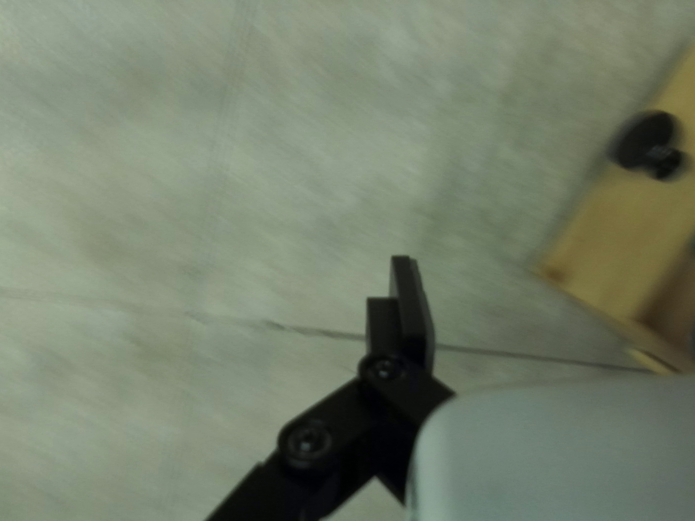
The spot at pixel (444, 74) — depth? (Unit: mm) Tell me briefly.
=> 251 millimeters.
Which one is less deep in the scene, the blurred black fitting seen at (649, 144) or the spot at pixel (430, 346)? Tell me briefly.
=> The spot at pixel (430, 346) is in front.
Tell me the distance from the viewpoint to the spot at pixel (646, 57). (Unit: mm) Tell me briefly.
=> I'd estimate 281 millimeters.
So how far away from us is the spot at pixel (185, 298) in this picture? (Unit: mm) Tell me briefly.
=> It's roughly 251 millimeters from the lens.
Tell me the distance between the camera and the spot at pixel (588, 226). (Unit: mm) Tell me briefly.
=> It's 279 millimeters away.
